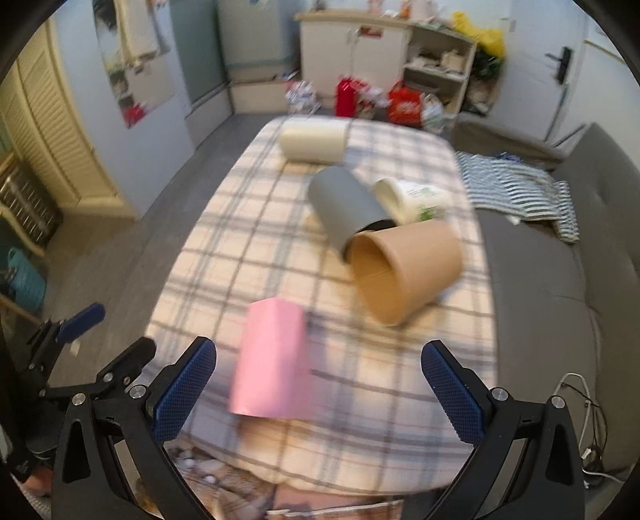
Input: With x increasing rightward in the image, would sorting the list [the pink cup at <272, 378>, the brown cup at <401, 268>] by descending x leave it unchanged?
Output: no
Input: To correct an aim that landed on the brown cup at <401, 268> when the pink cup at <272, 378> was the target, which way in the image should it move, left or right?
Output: left
